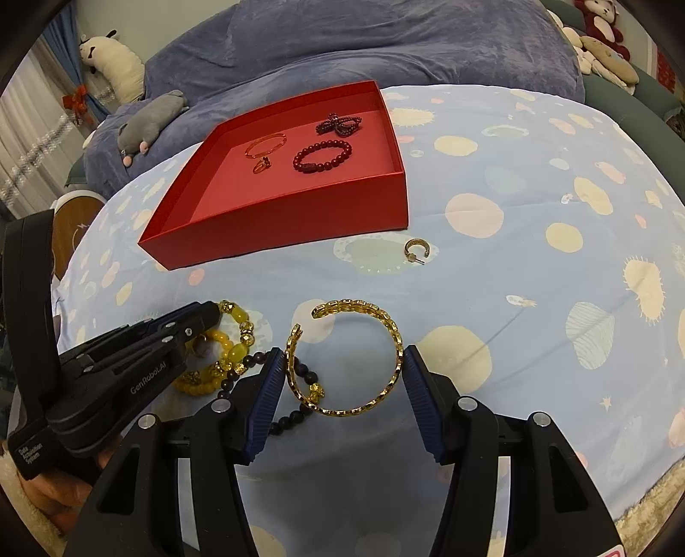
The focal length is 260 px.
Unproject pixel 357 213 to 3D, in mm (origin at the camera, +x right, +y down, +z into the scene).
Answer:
(9, -51, 175)

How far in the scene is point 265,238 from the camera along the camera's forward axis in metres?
0.196

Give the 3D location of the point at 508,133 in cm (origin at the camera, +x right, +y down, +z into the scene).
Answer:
(19.7, -18.6, 23.2)

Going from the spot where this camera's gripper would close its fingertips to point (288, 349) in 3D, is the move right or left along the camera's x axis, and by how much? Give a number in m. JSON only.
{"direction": "left", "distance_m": 0.028}

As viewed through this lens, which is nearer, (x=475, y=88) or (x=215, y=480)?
(x=215, y=480)

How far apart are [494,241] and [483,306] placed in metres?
0.054

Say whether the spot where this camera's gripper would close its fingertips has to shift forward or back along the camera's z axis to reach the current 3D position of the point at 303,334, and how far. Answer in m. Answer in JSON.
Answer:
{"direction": "forward", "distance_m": 0.037}

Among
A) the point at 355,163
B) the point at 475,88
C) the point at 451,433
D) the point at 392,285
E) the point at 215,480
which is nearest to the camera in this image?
the point at 215,480

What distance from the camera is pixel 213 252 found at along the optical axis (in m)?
0.210

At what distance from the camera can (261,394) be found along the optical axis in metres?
0.087

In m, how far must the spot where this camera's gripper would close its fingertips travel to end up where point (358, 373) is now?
0.021

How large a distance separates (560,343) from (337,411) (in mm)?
136

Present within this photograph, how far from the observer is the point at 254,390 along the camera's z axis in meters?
0.087

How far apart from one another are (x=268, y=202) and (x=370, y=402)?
0.136 meters

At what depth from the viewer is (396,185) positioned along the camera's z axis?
0.152 metres

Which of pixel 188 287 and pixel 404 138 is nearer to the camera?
pixel 188 287

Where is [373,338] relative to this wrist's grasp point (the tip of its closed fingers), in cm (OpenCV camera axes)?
(1.6, -0.7, 2.5)

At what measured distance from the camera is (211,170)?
1.012ft

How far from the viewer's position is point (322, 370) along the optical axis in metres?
0.151

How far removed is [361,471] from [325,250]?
0.150 meters

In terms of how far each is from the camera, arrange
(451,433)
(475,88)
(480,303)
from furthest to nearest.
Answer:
1. (475,88)
2. (480,303)
3. (451,433)

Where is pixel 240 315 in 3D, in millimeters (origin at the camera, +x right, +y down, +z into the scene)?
(-75, 19, 181)

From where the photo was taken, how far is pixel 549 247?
0.151 metres

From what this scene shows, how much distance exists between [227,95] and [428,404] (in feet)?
4.193

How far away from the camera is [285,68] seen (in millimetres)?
816

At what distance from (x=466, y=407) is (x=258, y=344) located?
0.137m
